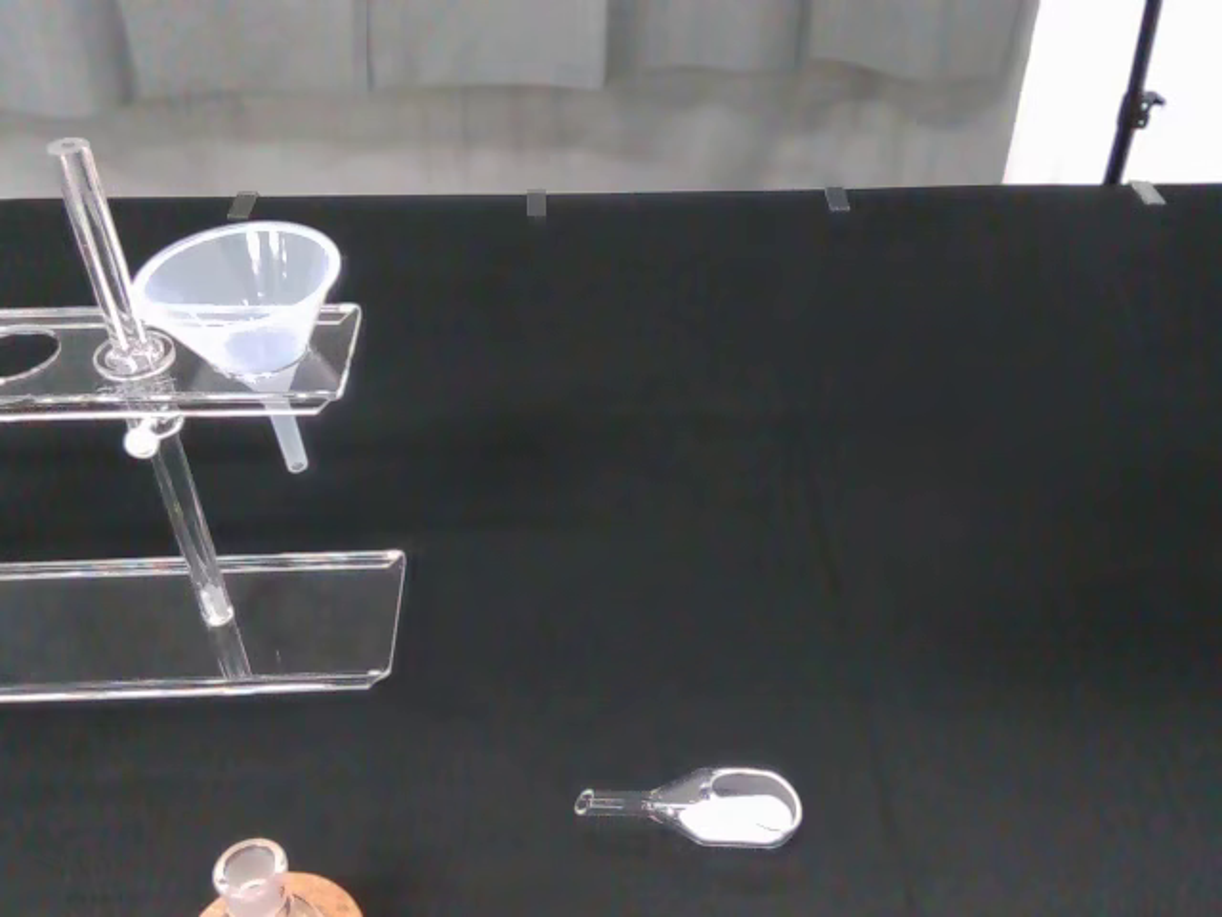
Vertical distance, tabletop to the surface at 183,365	18 centimeters
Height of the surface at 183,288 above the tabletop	21 centimeters
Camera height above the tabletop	50 centimeters
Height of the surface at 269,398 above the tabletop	18 centimeters
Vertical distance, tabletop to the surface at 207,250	22 centimeters
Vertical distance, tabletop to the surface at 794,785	0 centimeters
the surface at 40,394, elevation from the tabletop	18 centimeters
